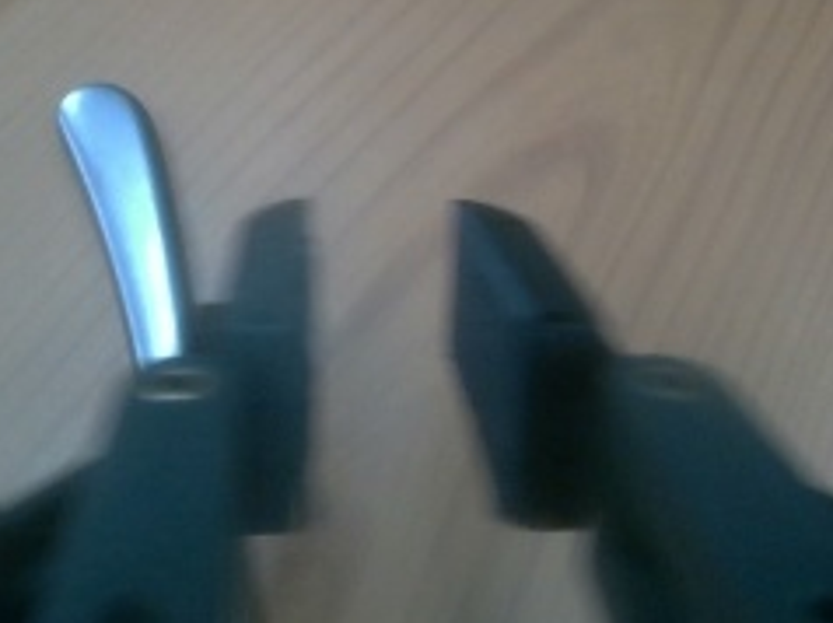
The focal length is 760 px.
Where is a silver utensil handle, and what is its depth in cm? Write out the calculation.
Position in the image: (120, 208)
Endpoints: (99, 232), (173, 209)
Apparent size = √((173 - 99)² + (232 - 209)²) = 77 px
Real size ≈ 1.5 cm
Distance from the camera = focal length · real size / apparent size = 760 · 1.5 / 77 = 14.8 cm
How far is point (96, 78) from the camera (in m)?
0.166
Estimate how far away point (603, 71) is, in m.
0.179
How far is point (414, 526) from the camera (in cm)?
13.2
